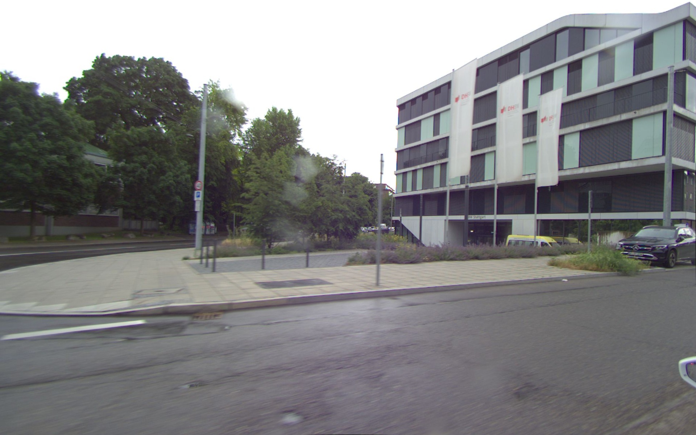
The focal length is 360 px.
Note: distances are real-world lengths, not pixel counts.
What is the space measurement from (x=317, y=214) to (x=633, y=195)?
2640cm

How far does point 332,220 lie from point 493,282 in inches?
561

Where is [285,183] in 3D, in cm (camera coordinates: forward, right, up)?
(2085, -381, 204)

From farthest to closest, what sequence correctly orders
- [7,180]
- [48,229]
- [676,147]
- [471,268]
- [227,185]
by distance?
[227,185] > [48,229] > [676,147] > [7,180] > [471,268]

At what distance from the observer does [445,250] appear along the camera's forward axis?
14.9 m

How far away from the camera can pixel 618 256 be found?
13309mm

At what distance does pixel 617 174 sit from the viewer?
99.1ft

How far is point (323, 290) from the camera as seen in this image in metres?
8.22

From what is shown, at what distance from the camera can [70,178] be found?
25282 mm

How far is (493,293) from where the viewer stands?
866cm

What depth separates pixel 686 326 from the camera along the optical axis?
19.4ft

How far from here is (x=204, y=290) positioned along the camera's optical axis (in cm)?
804

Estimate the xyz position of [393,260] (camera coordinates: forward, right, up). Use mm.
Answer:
(13275, 1573, -1422)

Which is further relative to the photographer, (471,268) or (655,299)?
(471,268)

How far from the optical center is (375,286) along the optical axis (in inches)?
327

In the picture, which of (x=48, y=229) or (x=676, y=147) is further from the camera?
(x=48, y=229)

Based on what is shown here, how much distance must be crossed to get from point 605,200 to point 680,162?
5.78 metres

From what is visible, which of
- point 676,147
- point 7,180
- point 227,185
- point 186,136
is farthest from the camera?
point 227,185

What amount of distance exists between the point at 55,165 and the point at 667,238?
34552mm

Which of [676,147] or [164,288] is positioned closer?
[164,288]

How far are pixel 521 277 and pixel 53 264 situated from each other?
1726 cm

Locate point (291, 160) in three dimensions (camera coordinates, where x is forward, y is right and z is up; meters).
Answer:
(48.84, -8.02, 7.83)

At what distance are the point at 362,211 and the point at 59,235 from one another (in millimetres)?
26348
